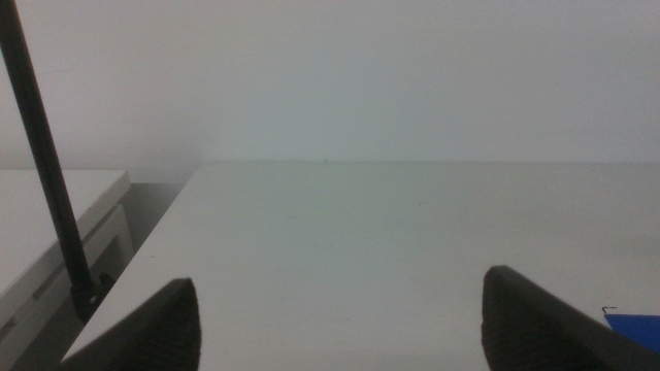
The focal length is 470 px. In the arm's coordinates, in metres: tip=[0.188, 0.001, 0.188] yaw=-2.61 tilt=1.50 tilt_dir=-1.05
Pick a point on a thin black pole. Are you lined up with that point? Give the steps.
Thin black pole: pixel (46, 176)
Where the gripper would land if lowered straight down: below the image
Gap right in the image ≈ -0.250 m
Gap up in the image ≈ 0.286 m
Image right, in the arm's axes = (cos(yaw), sin(yaw)) = (cos(-2.61), sin(-2.61)) = (-0.862, -0.507)
Image up, in the arm's axes = (-sin(yaw), cos(yaw)) = (0.507, -0.862)
Move = gap right * image right + gap up * image up = -0.250 * (-0.862, -0.507) + 0.286 * (0.507, -0.862) = (0.361, -0.120) m
New position = tip + move = (0.188, 0.001) + (0.361, -0.120) = (0.549, -0.119) m
Distance to move = sqrt(0.361^2 + (-0.120)^2) = 0.380 m
Lined up (within 0.02 m)? 0.380 >= 0.02, so no
